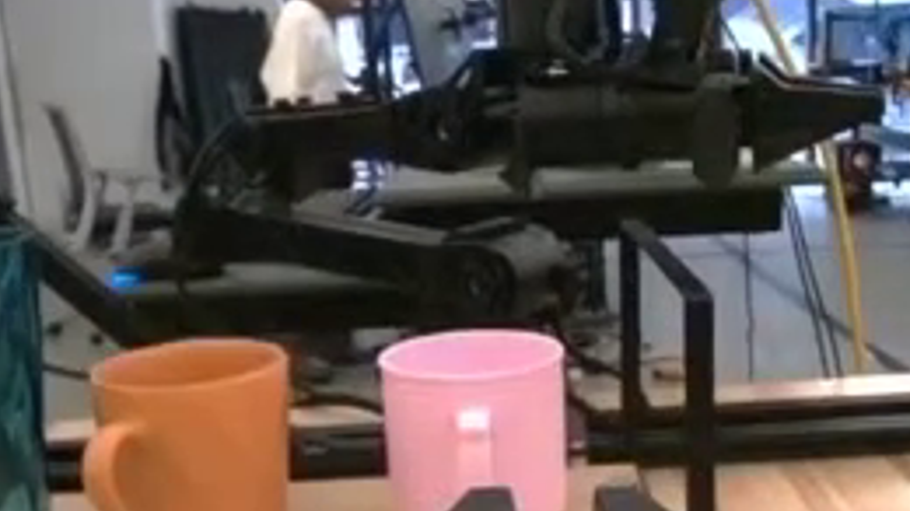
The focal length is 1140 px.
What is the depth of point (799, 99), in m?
0.614
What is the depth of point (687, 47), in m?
0.644
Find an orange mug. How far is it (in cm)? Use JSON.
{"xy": [183, 463], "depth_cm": 48.3}
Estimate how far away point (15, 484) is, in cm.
52.9
